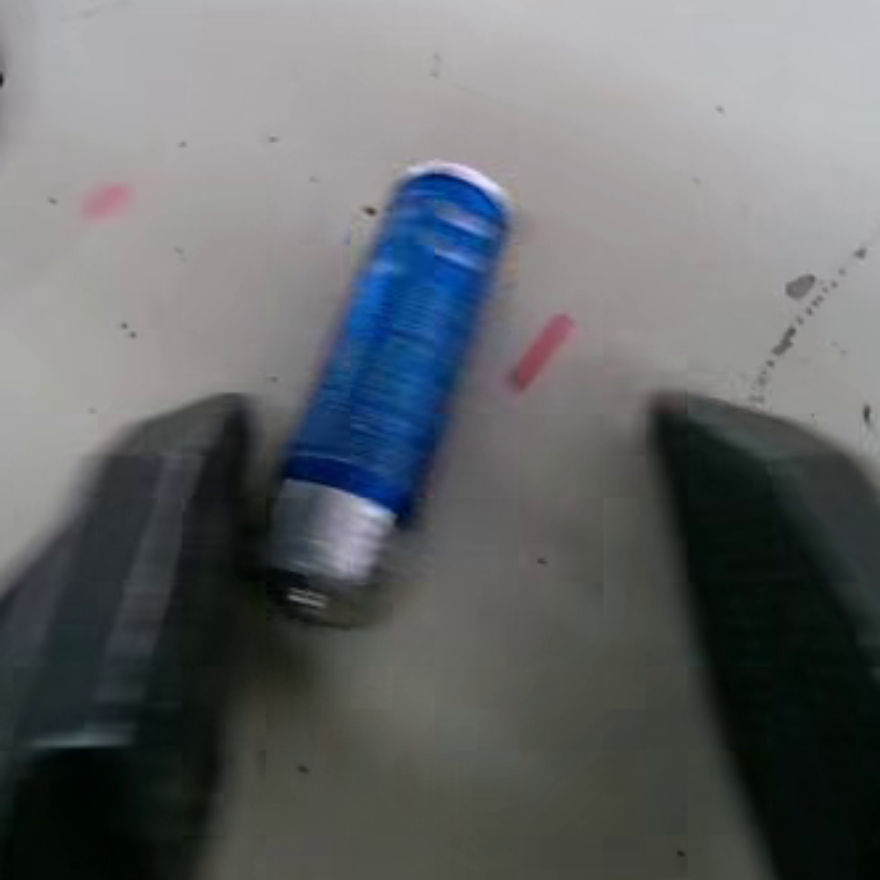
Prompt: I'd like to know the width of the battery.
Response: 1.3 cm

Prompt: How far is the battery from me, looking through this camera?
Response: 9.9 cm

